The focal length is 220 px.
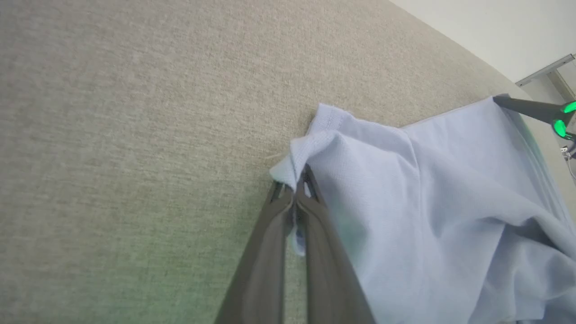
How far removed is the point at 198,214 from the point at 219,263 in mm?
26

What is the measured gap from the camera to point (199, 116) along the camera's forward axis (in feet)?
0.40

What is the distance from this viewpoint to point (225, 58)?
0.14 m

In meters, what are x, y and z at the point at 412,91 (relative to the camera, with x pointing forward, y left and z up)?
(0.210, -0.122, 0.062)

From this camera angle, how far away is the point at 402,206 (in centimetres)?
14.3

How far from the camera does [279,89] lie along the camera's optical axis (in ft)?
0.48

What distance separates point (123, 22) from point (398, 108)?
0.21 m

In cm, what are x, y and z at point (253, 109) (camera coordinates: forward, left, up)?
(13.4, 2.1, 2.8)

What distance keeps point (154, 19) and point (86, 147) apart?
0.09 m

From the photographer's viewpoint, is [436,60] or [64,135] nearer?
[64,135]

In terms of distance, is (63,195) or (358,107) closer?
(63,195)

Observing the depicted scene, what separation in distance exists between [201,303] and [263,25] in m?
0.18

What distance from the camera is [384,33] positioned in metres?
0.23

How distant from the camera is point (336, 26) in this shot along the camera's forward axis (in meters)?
0.20

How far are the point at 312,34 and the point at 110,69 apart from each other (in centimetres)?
14.4

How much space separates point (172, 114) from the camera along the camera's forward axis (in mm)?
116

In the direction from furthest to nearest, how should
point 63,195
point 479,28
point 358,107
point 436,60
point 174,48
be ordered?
point 479,28, point 436,60, point 358,107, point 174,48, point 63,195

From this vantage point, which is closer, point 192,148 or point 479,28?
point 192,148

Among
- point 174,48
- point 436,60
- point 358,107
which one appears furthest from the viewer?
point 436,60

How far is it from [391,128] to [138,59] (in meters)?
0.17

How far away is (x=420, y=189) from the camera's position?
0.513ft

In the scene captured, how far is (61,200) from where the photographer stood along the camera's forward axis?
0.09 meters

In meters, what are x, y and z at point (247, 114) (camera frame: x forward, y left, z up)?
(0.132, 0.024, 0.024)
